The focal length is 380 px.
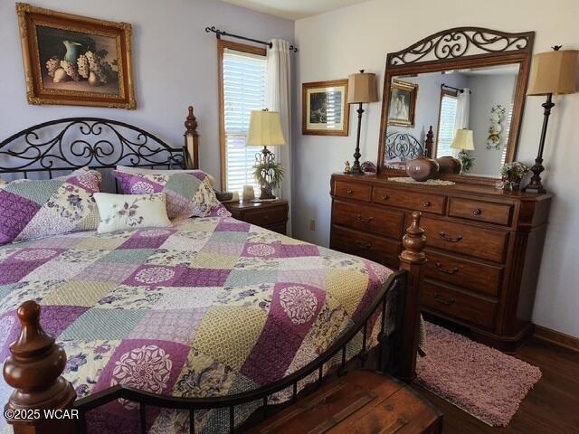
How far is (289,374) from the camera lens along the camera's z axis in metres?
1.35

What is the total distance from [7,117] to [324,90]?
8.59 ft

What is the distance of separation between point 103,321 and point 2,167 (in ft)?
6.40

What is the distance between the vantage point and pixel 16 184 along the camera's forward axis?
215cm

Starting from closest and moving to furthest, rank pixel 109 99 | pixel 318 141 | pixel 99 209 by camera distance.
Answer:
1. pixel 99 209
2. pixel 109 99
3. pixel 318 141

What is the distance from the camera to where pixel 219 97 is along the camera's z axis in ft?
11.5

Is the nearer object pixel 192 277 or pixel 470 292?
pixel 192 277

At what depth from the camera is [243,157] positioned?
3797mm

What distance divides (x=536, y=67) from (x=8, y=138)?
3.34 m

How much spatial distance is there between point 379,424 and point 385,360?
73cm

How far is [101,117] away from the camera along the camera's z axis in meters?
2.86

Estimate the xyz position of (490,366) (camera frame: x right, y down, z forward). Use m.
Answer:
(1.22, 0.91, 2.30)

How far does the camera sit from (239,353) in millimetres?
1223

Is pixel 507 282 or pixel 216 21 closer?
pixel 507 282

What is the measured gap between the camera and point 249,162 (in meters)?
3.84

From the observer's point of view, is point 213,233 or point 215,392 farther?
point 213,233

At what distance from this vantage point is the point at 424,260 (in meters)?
1.73

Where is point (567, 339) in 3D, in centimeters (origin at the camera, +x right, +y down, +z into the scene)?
(186, 82, 254)

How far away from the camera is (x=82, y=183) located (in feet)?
7.76

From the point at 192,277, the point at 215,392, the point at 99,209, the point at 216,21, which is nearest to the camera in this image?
the point at 215,392

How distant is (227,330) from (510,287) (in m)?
1.94

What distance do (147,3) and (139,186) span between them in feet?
4.92

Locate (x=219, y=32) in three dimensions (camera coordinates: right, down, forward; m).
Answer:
(-0.62, -1.63, 3.34)
